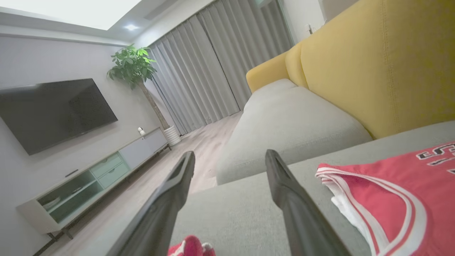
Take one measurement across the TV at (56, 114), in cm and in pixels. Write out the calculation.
Actual span ≈ 74.8 cm
Endpoints: (44, 83), (67, 140)
Span in pixels = sqrt((67 - 44)^2 + (140 - 83)^2) = 61 px
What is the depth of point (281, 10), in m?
3.08
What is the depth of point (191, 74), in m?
3.81
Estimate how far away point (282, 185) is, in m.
0.08
